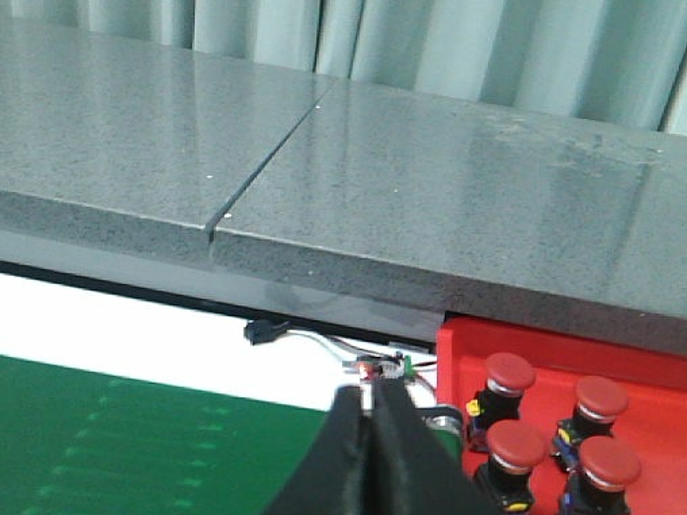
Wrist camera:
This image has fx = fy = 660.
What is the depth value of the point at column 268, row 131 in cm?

83.0 cm.

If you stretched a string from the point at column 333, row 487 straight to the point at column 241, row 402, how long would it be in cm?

37.0 cm.

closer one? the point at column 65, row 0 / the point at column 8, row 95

The point at column 8, row 95.

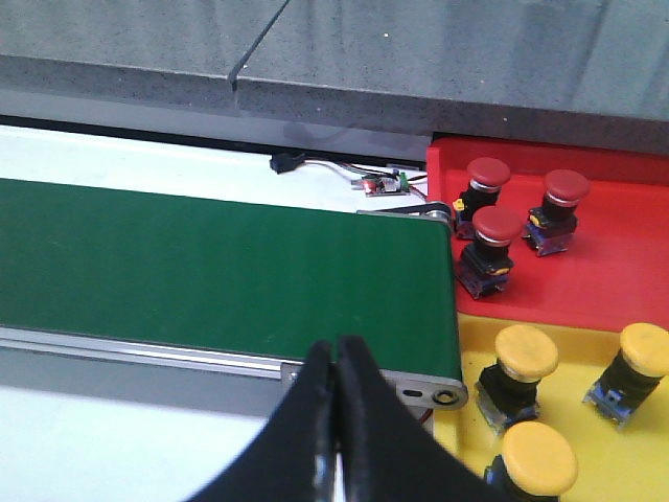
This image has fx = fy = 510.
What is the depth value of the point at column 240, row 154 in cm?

61.2 cm.

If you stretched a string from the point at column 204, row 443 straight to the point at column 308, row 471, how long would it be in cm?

31.1 cm.

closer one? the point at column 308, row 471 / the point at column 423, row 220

The point at column 308, row 471.

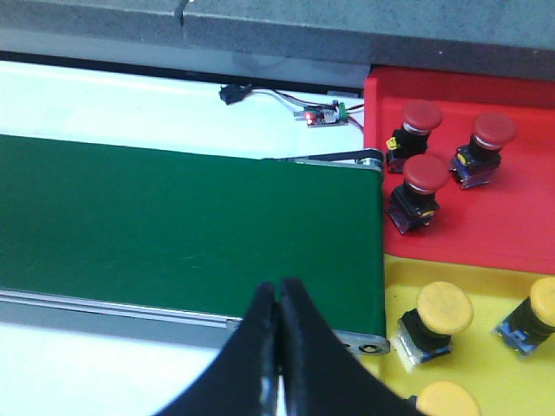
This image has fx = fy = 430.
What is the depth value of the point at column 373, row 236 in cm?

33.5 cm.

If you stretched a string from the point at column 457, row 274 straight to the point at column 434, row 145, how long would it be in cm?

16.7 cm.

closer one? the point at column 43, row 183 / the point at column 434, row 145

The point at column 43, row 183.

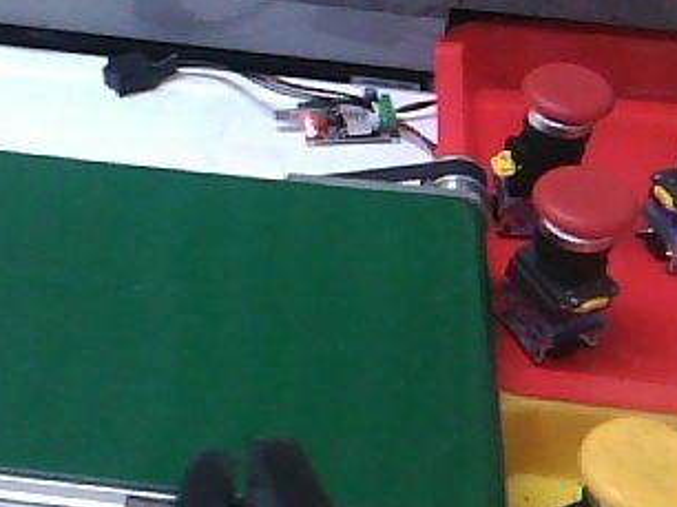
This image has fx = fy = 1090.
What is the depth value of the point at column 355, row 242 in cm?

40.0 cm.

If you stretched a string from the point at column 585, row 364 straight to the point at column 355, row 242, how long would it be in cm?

11.9 cm.

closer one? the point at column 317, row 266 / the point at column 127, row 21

The point at column 317, row 266.

